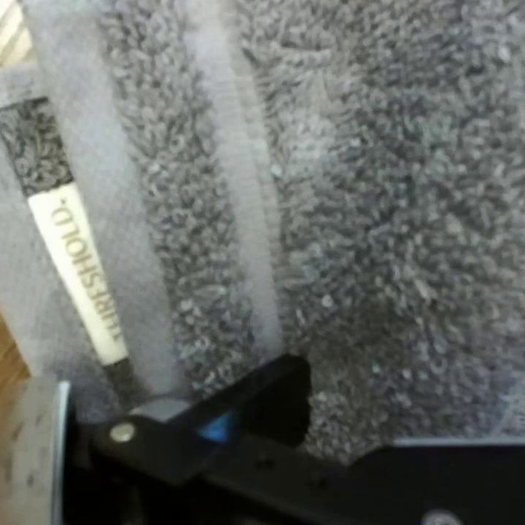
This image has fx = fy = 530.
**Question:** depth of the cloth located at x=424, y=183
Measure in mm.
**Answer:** Close to 118 millimeters.

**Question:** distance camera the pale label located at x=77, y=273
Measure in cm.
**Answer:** I'd estimate 11.6 centimeters.

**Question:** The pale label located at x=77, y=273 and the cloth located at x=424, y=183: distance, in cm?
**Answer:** I'd say 7.8 centimeters.

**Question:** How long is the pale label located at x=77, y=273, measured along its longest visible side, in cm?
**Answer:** close to 4.1 centimeters

